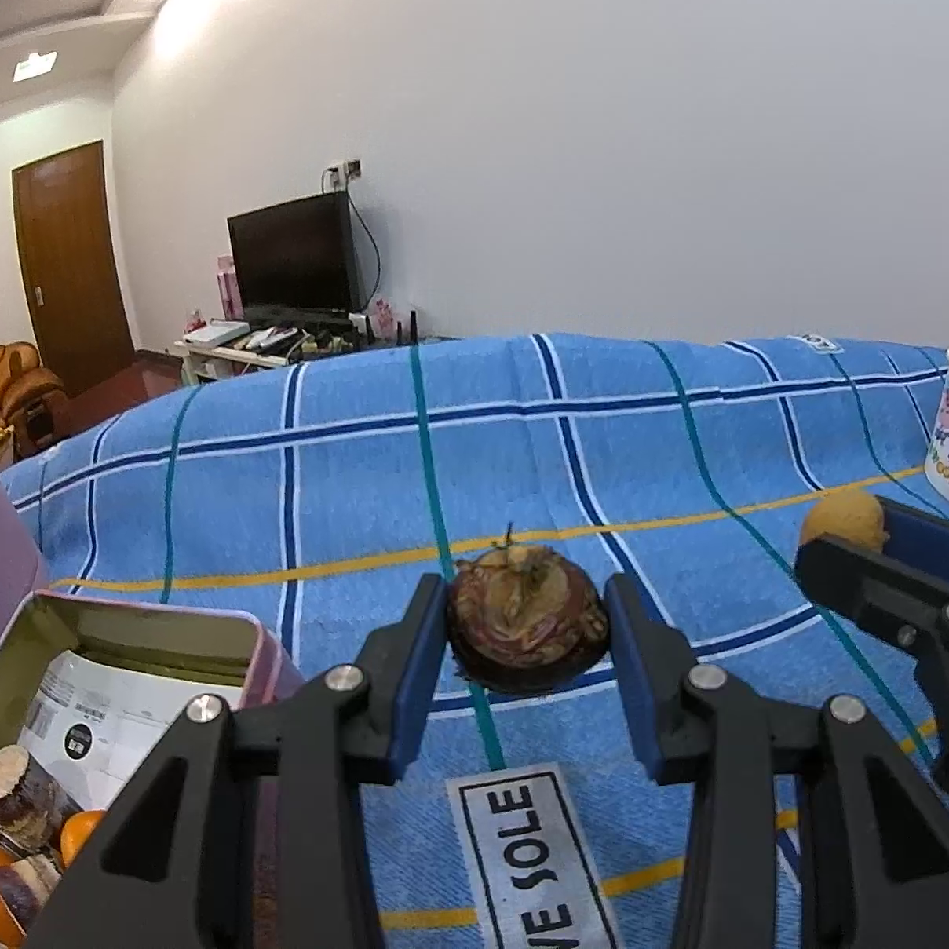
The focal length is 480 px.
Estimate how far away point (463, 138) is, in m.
1.167
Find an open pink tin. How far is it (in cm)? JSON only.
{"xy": [258, 651], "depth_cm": 11.8}
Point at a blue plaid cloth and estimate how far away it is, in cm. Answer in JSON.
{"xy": [619, 432], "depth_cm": 26.9}
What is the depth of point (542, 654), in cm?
9.8
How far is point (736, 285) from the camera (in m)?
1.060
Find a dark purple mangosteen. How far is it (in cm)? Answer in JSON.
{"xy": [527, 620], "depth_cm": 10.2}
